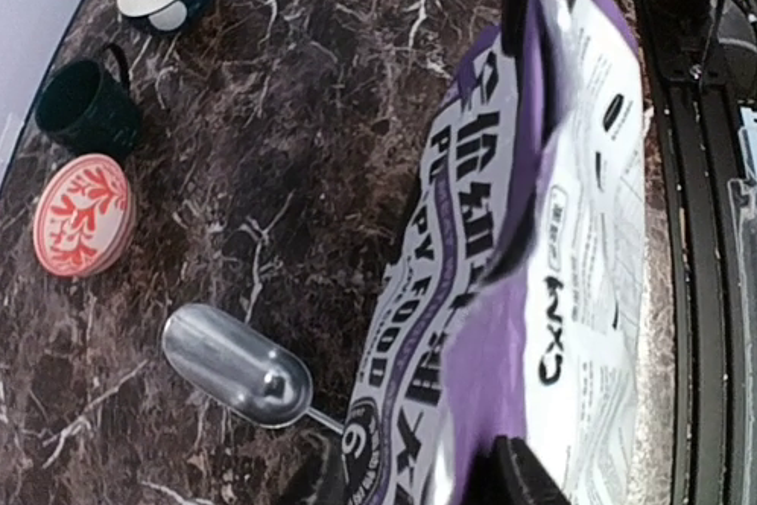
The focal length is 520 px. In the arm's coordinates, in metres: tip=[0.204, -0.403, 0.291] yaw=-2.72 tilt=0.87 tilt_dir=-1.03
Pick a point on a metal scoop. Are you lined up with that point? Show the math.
Metal scoop: pixel (239, 368)
Where the gripper would land if lowered vertically: (471, 430)
Error right in the image ~ -0.154 m
Error up in the image ~ 0.040 m
Image right, in the arm's axes = (cos(yaw), sin(yaw)) = (cos(-2.72), sin(-2.72)) = (-0.912, -0.409)
Image up, in the arm's axes = (-sin(yaw), cos(yaw)) = (0.409, -0.912)
Move = error right * image right + error up * image up = -0.154 * (-0.912, -0.409) + 0.040 * (0.409, -0.912) = (0.157, 0.027) m
New position = tip + move = (0.204, -0.403) + (0.157, 0.027) = (0.361, -0.376) m
Length of the move = sqrt(0.157**2 + 0.027**2) = 0.159 m
Lined up (within 0.02 m)? 0.159 >= 0.02, so no
